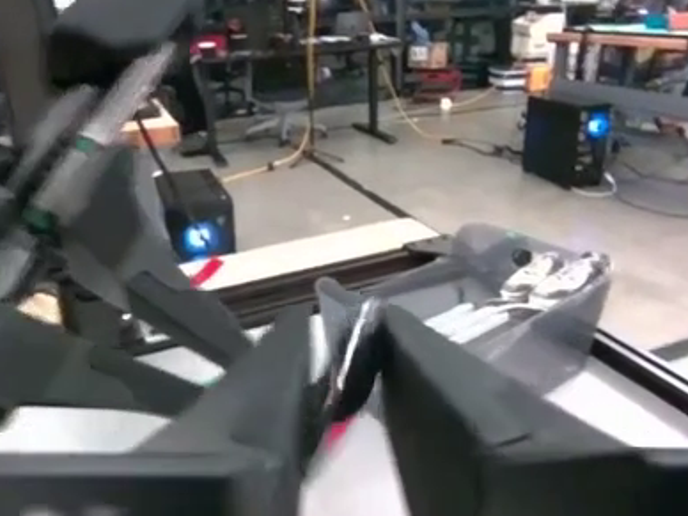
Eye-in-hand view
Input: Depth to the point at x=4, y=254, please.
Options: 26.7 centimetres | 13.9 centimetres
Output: 13.9 centimetres
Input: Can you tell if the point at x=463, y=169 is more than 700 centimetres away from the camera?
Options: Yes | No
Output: No
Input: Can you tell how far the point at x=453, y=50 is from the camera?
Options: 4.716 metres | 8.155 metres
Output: 4.716 metres
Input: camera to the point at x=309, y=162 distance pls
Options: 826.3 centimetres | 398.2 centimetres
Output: 398.2 centimetres
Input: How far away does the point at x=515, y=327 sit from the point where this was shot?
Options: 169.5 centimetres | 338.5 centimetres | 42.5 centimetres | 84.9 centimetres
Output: 42.5 centimetres
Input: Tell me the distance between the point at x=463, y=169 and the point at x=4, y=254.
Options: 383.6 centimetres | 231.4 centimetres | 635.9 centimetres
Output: 383.6 centimetres
